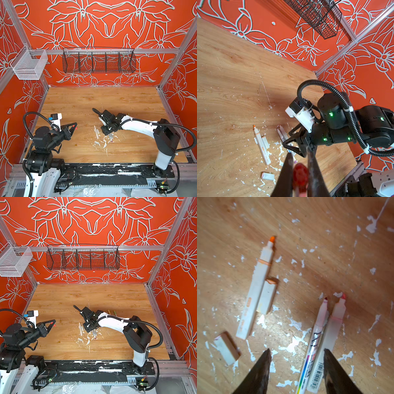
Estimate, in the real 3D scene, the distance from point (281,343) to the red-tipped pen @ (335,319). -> Roughly 7.4 centimetres.
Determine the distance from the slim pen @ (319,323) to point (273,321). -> Roughly 5.8 centimetres.
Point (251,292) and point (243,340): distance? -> Roughly 6.6 centimetres.
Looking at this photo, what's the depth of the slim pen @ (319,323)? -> Roughly 12.9 centimetres.
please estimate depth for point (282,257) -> Roughly 13.0 centimetres.
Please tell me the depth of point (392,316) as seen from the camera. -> Roughly 12.7 centimetres.
